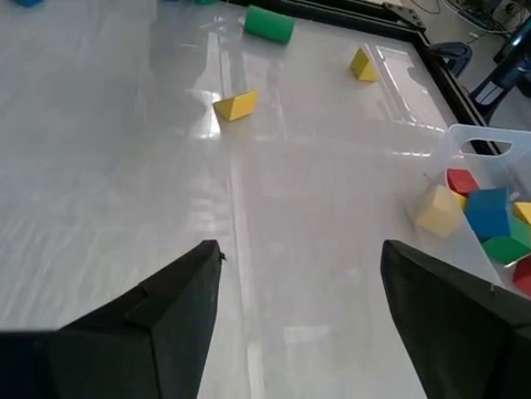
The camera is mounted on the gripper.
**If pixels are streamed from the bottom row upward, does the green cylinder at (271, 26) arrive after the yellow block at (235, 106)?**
Yes.

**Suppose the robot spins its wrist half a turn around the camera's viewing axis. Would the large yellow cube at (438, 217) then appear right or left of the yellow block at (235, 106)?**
Left.

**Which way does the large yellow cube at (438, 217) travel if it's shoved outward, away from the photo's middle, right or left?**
Right.

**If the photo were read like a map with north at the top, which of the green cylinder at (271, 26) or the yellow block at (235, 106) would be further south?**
The yellow block.

